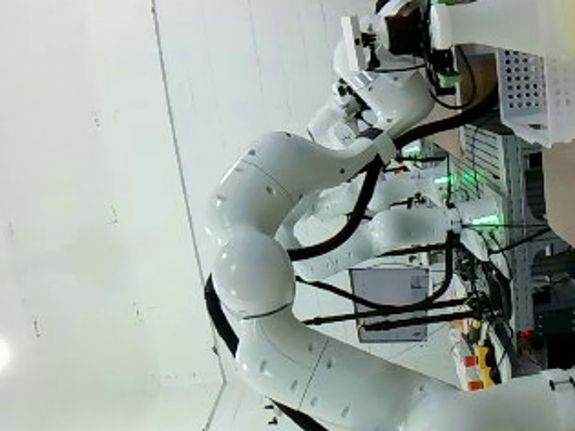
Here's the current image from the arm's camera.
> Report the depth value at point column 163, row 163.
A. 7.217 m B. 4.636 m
B
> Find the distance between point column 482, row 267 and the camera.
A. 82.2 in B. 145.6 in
A
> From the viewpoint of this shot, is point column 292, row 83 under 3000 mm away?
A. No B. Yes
A
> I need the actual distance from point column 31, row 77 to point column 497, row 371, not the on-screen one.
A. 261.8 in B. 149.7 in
B
